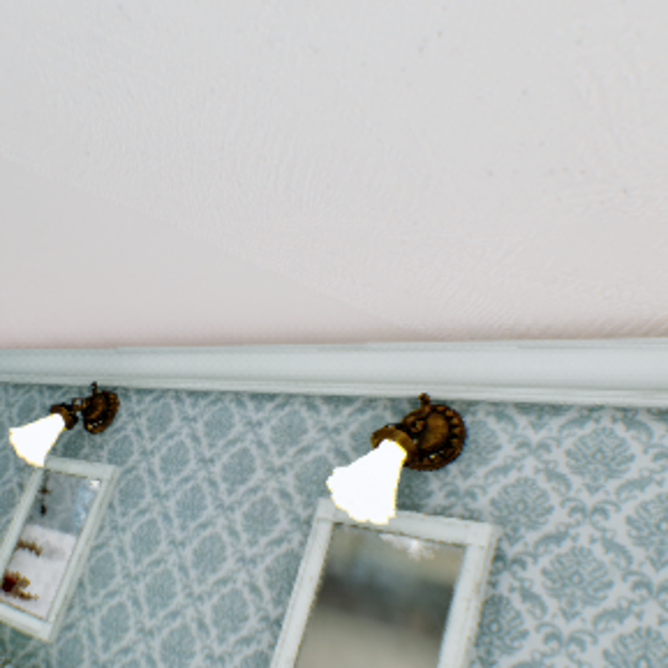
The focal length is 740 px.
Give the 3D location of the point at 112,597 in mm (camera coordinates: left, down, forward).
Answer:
(1172, 1399, 3662)

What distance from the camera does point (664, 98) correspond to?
2027 mm

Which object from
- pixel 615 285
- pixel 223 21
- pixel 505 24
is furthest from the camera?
pixel 615 285

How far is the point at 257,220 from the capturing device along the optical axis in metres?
2.90

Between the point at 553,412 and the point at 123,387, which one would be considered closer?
the point at 553,412

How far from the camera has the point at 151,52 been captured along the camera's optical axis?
7.30 feet

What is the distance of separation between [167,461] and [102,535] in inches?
22.3

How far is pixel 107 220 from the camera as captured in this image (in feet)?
10.4

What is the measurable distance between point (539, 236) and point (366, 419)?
1.24 m

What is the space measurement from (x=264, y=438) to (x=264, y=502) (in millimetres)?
355

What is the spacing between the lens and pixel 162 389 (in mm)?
4307

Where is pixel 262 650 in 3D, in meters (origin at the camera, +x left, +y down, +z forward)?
(0.32, 1.38, 3.11)

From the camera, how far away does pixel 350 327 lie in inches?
138

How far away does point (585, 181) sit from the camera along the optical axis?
7.66 feet

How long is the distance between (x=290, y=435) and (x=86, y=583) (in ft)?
4.68

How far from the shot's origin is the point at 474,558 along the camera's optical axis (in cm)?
289

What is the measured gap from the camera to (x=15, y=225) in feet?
11.3

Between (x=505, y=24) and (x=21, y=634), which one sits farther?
(x=21, y=634)

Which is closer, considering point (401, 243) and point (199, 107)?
point (199, 107)

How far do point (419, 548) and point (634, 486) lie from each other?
79 centimetres

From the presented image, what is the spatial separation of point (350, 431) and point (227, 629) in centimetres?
107

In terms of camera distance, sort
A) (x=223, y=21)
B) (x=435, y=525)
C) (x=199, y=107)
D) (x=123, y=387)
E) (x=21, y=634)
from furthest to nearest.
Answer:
(x=123, y=387) > (x=21, y=634) > (x=435, y=525) > (x=199, y=107) > (x=223, y=21)

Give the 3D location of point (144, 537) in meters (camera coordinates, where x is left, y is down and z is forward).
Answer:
(1.02, 1.09, 3.77)
